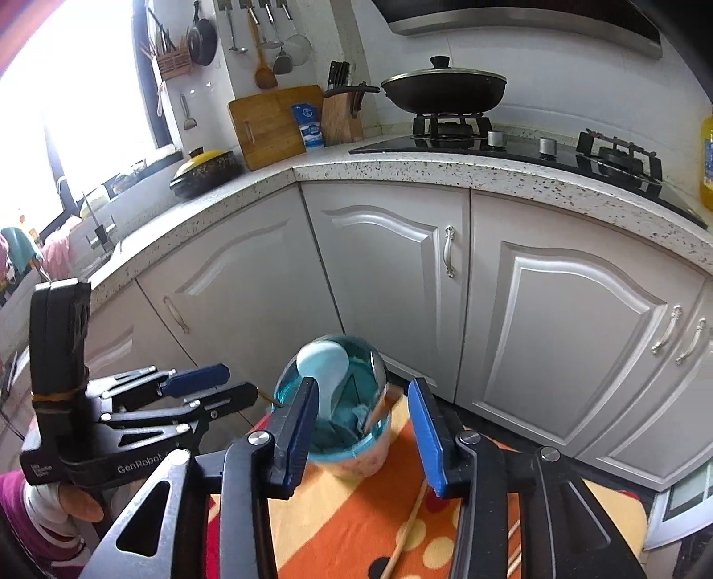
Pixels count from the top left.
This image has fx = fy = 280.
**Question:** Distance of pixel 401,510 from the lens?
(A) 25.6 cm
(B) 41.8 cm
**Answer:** (A) 25.6 cm

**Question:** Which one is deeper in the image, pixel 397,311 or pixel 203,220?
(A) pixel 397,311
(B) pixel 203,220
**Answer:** (A) pixel 397,311

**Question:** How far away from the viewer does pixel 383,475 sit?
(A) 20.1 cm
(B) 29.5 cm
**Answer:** (B) 29.5 cm

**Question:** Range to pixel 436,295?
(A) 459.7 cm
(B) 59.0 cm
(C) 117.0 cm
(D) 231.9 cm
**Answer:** (B) 59.0 cm

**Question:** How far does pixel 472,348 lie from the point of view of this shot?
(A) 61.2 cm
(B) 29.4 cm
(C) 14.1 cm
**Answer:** (A) 61.2 cm

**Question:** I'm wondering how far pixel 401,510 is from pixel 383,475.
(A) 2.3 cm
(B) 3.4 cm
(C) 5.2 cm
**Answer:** (C) 5.2 cm

